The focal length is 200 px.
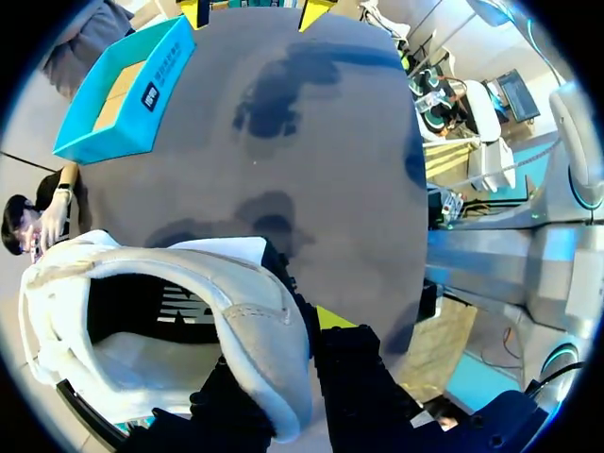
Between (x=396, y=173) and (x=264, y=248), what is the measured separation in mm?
392

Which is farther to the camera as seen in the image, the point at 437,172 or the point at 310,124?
the point at 437,172

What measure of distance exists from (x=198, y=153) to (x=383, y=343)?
0.58 meters

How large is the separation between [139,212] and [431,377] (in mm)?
2511

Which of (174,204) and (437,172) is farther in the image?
(437,172)

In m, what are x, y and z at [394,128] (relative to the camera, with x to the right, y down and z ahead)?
(0.227, -0.249, 0.403)

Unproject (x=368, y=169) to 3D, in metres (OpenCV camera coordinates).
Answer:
(0.143, -0.129, 0.389)

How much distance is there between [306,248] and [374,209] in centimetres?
16.2

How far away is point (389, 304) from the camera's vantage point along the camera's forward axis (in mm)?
395

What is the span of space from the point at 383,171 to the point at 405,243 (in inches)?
6.50

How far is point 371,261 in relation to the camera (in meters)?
0.39

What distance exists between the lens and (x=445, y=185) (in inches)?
52.64

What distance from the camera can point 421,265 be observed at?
0.41 metres

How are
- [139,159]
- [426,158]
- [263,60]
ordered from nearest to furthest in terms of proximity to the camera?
1. [139,159]
2. [263,60]
3. [426,158]

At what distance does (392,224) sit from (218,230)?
1.148ft

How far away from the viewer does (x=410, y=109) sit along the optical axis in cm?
41.4

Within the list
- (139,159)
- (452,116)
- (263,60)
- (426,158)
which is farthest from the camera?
(426,158)

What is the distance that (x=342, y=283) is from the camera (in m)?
0.38

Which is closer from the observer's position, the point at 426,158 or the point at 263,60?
the point at 263,60

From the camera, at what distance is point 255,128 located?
0.36m

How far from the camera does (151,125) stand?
0.29 metres

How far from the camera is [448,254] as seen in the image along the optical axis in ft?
1.96

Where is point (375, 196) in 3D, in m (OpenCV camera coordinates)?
(0.154, -0.071, 0.390)
